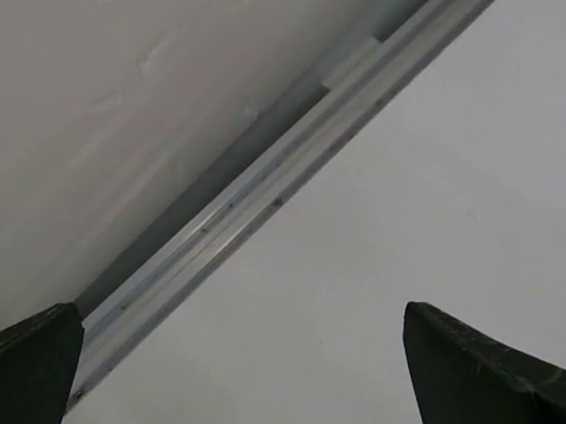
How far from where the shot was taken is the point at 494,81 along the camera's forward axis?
1.426 ft

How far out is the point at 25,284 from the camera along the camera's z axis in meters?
0.37

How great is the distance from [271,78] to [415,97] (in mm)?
122

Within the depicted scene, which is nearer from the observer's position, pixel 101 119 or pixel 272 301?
pixel 101 119

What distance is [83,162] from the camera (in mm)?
341

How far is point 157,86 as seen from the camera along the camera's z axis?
353 mm

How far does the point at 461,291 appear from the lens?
1.183 feet

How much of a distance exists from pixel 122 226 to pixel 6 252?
10.4 centimetres

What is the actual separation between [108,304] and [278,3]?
0.843 ft

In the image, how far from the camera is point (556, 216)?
0.38 meters

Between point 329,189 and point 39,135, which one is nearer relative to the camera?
point 39,135

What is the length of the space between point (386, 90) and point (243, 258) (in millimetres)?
179

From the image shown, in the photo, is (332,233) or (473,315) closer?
(473,315)

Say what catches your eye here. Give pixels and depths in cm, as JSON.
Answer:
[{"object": "metal rail", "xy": [269, 178], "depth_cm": 42.8}]

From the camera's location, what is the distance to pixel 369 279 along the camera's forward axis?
1.206 ft

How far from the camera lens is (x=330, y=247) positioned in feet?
1.25

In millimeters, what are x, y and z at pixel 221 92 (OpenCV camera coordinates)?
(-48, -91, 421)

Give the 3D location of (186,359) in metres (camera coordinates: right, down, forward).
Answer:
(-0.064, 0.097, 0.349)
